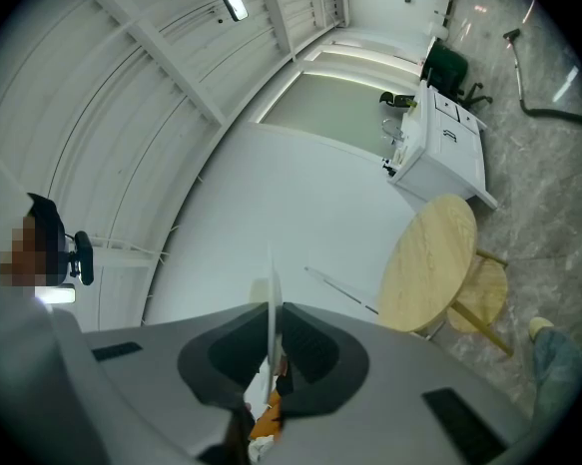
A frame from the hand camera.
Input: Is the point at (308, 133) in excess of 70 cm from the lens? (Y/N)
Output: Y
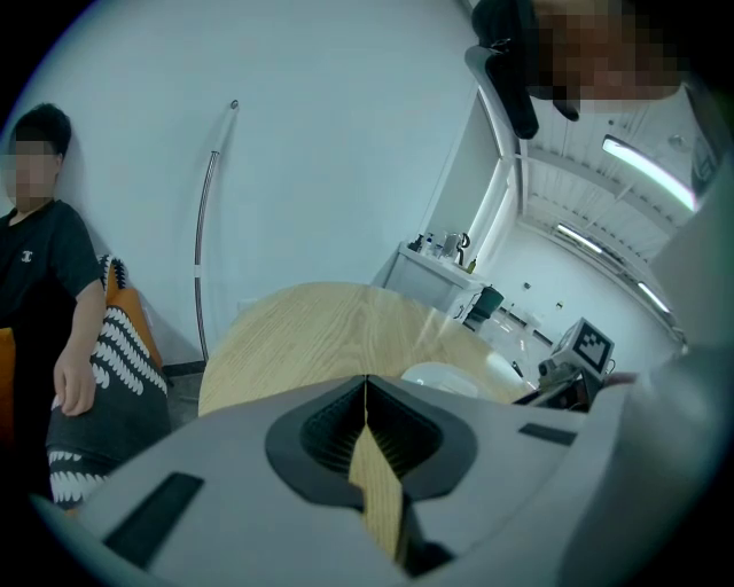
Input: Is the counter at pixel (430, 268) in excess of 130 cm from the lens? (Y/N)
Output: N
